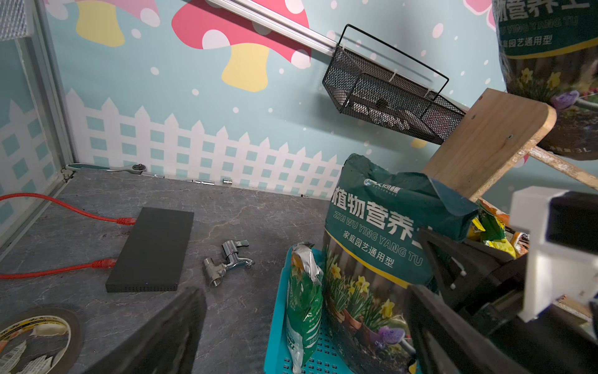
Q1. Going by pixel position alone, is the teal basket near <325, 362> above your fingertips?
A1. No

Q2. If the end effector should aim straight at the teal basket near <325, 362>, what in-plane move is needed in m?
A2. Right by 0.041 metres and down by 0.331 metres

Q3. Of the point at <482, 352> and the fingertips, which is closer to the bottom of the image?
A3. The point at <482, 352>

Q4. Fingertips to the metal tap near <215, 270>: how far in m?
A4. About 0.373 metres

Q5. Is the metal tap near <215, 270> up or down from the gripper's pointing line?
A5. Down

